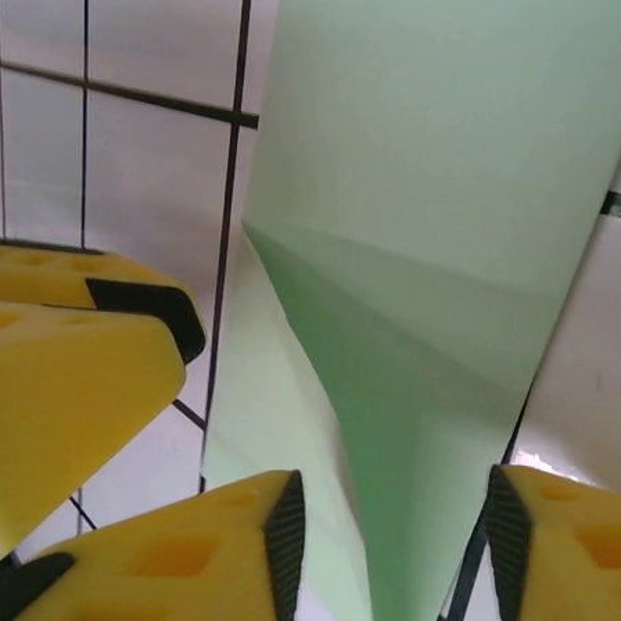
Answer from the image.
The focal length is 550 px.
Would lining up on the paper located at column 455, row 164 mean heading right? yes
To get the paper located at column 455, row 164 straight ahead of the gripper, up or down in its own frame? up
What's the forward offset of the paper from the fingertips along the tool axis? about 1.6 in
